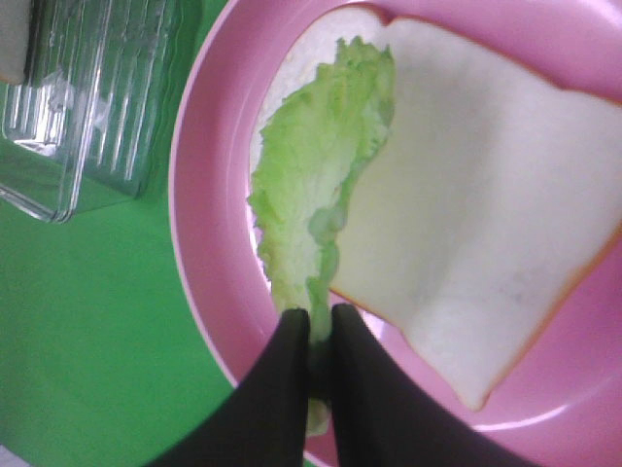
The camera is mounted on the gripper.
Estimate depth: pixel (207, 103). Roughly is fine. 21 cm.
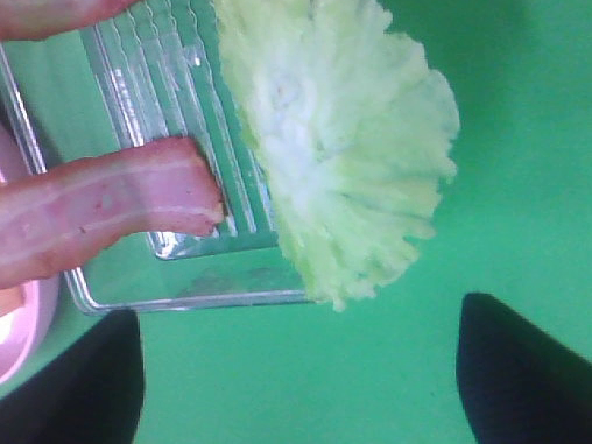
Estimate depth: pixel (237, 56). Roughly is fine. 20 cm.
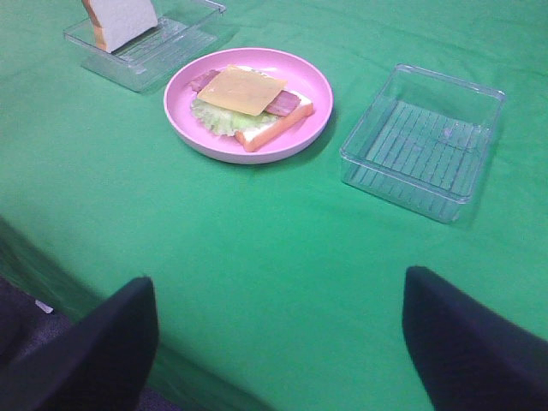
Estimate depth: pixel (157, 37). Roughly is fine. 66 cm.
